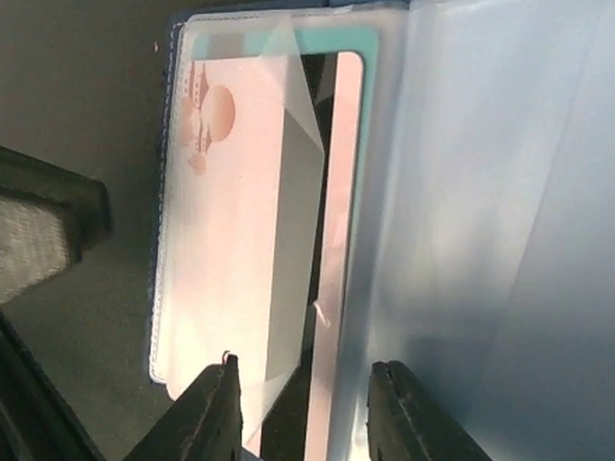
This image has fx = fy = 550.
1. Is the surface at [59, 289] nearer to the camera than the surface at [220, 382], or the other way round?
the surface at [220, 382]
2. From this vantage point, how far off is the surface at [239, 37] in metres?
0.117 m
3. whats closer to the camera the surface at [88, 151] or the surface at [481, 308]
the surface at [481, 308]
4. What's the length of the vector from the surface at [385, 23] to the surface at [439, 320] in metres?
0.053 m
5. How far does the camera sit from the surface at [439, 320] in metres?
0.097 m
